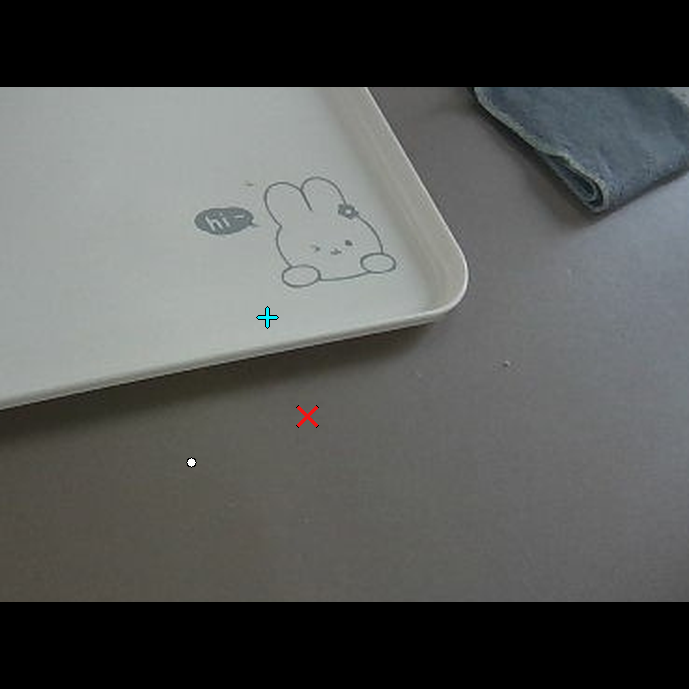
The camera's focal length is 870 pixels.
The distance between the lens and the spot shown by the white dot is 33cm.
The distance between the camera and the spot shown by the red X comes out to 36cm.
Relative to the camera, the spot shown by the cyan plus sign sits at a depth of 38cm.
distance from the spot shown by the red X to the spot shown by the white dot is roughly 5cm
